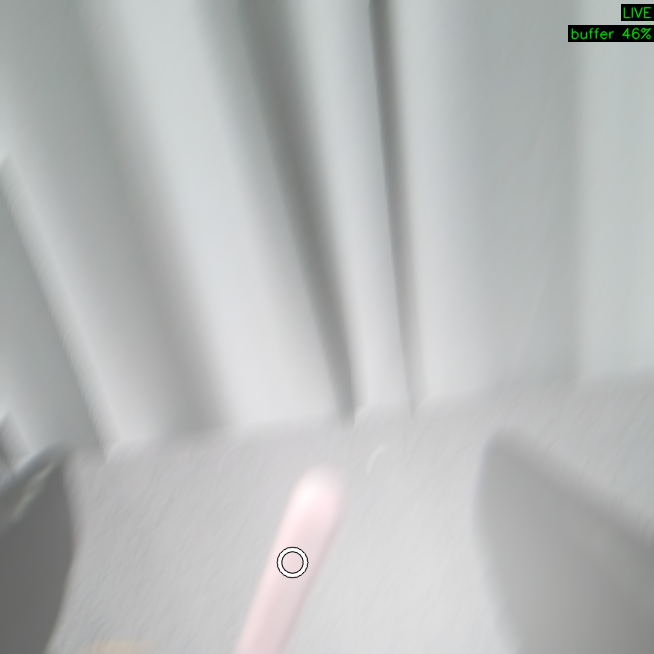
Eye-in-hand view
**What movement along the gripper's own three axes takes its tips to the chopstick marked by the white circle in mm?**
right by 1, then down by 4, then back by 12

